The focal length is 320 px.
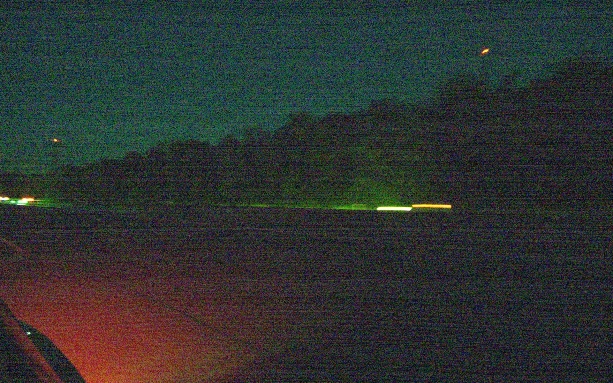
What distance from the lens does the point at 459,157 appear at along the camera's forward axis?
101 feet

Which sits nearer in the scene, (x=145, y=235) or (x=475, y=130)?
(x=145, y=235)

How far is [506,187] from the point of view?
28.7 m

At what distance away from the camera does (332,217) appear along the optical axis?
1322cm

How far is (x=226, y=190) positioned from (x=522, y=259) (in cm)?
5091

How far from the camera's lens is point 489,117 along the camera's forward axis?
2776cm

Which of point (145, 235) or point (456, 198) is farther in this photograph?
point (456, 198)

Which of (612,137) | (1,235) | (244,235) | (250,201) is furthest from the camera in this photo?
(250,201)

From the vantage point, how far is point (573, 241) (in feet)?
26.7

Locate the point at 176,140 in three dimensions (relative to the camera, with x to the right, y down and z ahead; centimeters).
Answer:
(-2554, -989, 6505)

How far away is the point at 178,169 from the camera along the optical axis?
65.4 meters

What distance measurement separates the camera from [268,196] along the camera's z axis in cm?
4858

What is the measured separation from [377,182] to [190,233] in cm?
3366

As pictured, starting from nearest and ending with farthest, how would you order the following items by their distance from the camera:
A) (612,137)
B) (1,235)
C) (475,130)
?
(1,235) < (612,137) < (475,130)

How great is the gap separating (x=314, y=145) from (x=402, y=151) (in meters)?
13.8

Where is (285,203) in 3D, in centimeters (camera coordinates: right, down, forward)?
(-228, 173, 4472)

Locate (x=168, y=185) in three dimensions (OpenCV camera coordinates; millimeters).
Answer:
(-27276, -1019, 65078)

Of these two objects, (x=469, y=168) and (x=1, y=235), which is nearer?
(x=1, y=235)

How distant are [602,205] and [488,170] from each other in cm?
803

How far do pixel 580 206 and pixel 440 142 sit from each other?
12.2m

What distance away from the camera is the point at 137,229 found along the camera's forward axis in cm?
1377

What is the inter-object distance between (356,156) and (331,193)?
17.6 feet

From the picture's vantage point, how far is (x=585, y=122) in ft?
88.7
